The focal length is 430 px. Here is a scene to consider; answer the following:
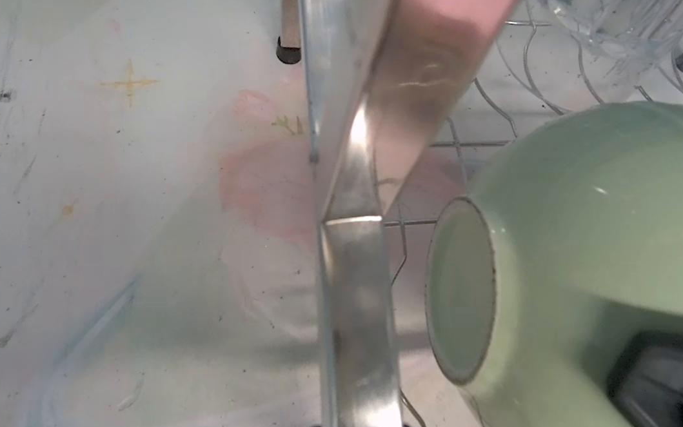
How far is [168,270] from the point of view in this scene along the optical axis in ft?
0.717

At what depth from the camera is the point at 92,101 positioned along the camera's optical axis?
0.243 meters

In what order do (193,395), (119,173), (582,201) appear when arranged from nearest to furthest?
(582,201), (193,395), (119,173)

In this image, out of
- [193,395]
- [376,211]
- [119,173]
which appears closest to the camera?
[376,211]

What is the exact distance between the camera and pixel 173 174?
23.5 cm

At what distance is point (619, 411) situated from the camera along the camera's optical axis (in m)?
0.079

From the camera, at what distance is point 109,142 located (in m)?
0.237

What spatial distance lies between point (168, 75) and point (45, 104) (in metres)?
0.064

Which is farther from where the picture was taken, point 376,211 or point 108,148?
point 108,148

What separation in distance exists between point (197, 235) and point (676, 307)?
20.1 centimetres

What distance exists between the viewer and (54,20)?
0.258 metres

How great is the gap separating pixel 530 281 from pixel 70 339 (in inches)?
7.82

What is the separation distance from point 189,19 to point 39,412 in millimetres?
210

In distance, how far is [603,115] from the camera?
0.109 metres

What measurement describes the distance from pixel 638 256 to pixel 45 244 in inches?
9.43

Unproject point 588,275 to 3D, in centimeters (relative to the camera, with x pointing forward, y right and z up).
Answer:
(8.9, 5.1, -1.2)

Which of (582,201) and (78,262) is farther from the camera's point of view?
(78,262)

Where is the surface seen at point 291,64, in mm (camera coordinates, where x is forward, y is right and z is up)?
(272, -31, 88)

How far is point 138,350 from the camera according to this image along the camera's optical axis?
20.5 cm

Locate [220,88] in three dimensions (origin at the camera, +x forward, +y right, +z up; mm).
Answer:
(258, -72, 69)

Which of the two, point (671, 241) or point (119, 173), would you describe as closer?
point (671, 241)

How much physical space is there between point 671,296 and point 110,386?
0.687ft

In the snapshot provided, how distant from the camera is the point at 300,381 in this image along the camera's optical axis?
210 mm
